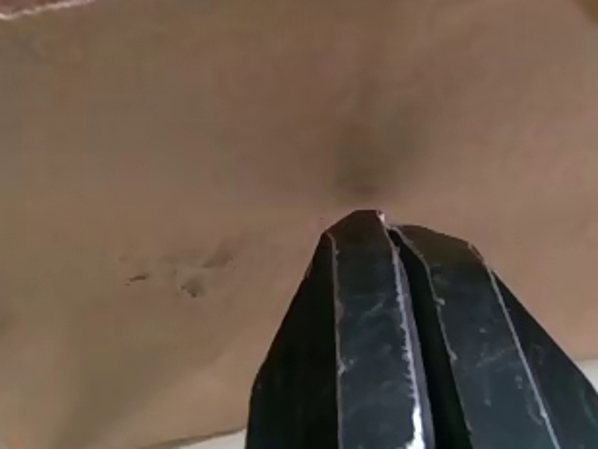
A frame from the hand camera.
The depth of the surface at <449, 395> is 6 cm.
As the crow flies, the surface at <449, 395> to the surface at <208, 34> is 4 cm.
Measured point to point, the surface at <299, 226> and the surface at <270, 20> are 4 cm apart.
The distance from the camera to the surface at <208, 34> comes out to 7 cm.
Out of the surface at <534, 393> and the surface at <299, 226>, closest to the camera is the surface at <534, 393>.
